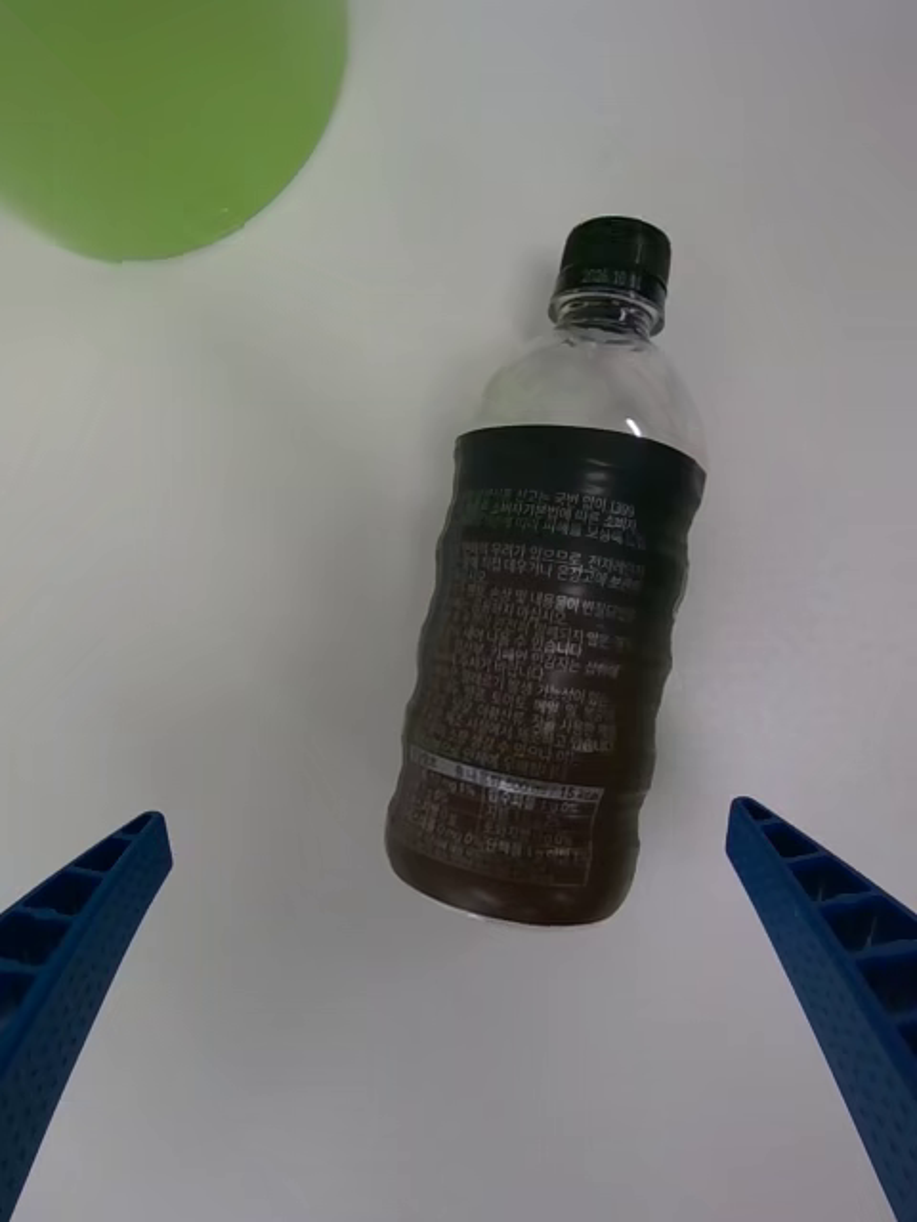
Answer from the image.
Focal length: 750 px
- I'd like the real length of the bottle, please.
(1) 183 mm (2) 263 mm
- (1)
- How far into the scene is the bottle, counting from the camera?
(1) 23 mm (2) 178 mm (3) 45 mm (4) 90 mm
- (2)
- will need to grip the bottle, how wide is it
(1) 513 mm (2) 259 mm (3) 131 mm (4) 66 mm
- (4)
